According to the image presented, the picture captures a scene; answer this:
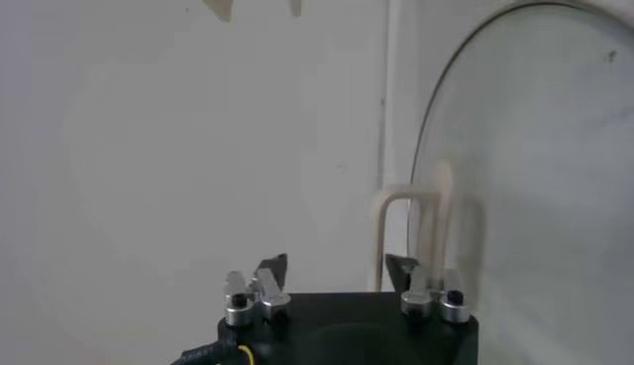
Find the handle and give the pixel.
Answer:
(424, 233)

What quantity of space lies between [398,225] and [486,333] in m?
0.24

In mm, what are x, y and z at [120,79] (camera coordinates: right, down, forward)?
(-327, -173, 527)

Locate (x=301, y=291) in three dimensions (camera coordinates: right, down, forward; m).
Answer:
(-0.033, 0.187, 0.579)

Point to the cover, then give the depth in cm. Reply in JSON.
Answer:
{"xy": [534, 188], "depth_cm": 15.5}

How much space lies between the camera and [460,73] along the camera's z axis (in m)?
0.24

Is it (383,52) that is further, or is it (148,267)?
(148,267)

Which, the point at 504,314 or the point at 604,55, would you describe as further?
the point at 504,314

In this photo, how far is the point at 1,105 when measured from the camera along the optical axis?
0.53 meters

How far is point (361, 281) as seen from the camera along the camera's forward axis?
1.891 ft

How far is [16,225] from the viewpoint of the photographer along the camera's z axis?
0.56m

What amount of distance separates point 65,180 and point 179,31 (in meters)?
0.32

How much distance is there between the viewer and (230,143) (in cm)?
54.4

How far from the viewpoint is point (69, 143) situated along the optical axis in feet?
1.77

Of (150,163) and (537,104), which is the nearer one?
(537,104)

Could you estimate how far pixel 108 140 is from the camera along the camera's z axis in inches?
21.32

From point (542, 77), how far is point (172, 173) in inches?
21.09

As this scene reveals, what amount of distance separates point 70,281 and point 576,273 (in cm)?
72.6

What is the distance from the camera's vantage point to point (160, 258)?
57.4cm
